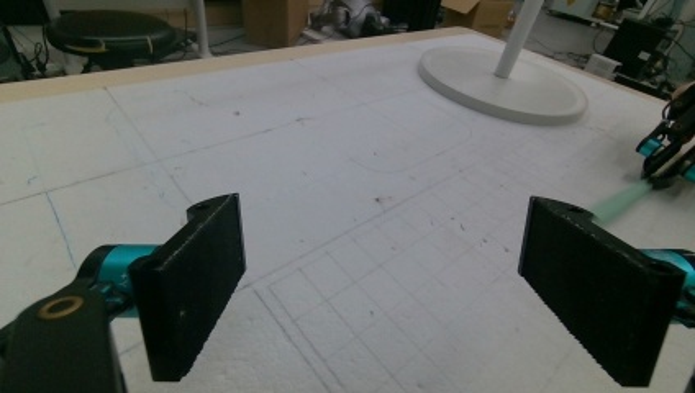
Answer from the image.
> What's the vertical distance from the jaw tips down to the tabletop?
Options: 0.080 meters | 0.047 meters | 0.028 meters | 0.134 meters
0.080 meters
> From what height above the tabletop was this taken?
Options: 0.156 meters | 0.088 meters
0.156 meters
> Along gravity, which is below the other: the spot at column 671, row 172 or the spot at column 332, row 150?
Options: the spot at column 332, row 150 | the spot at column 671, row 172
the spot at column 332, row 150
